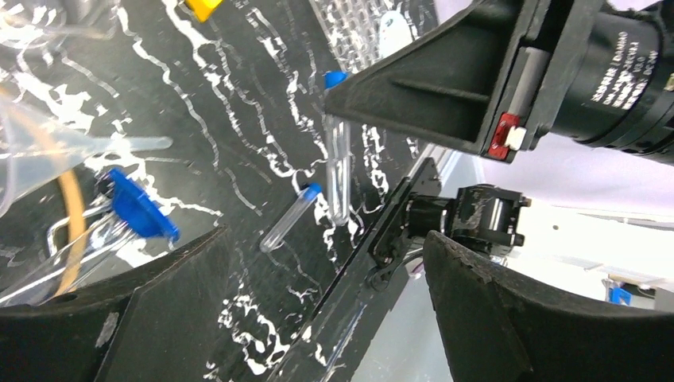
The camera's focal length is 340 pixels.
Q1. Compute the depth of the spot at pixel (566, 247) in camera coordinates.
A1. 363 mm.

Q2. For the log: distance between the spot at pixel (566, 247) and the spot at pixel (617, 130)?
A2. 253 mm.

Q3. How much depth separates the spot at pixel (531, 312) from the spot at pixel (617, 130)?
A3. 87 mm.

